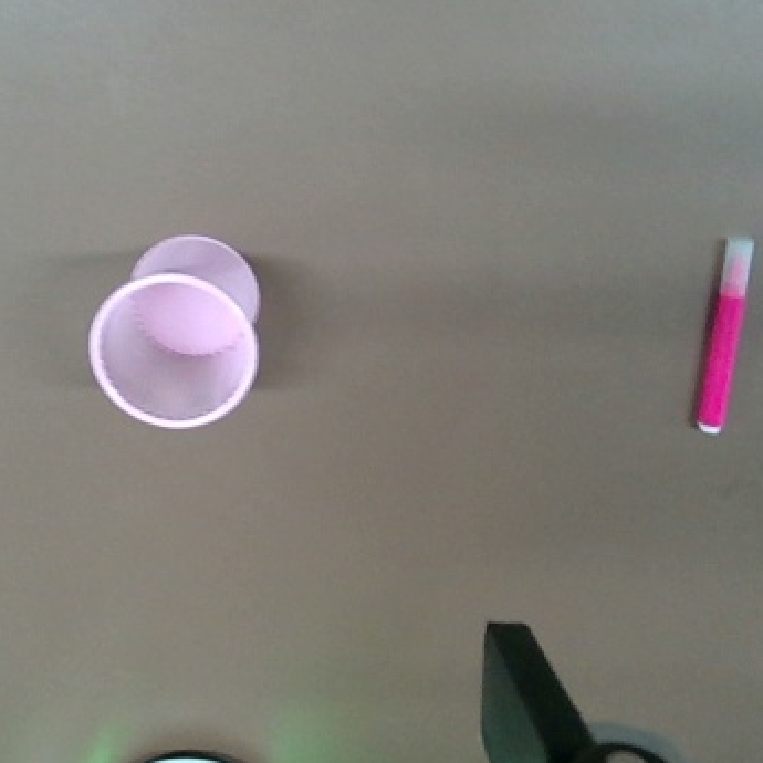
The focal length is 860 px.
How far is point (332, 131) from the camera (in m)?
0.518
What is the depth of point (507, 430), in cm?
58.8
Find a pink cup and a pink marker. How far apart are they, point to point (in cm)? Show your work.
Pink cup: pixel (173, 335), depth ≈ 56.0 cm
Pink marker: pixel (719, 335), depth ≈ 55.3 cm
Gap across the image ≈ 35.5 cm
Depth gap = 56.0 - 55.3 = 0.7 cm
Distance = √(gap across the image² + depth gap²) = √(35.5² + 0.7²) = 35.5 cm
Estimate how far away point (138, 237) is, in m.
0.545
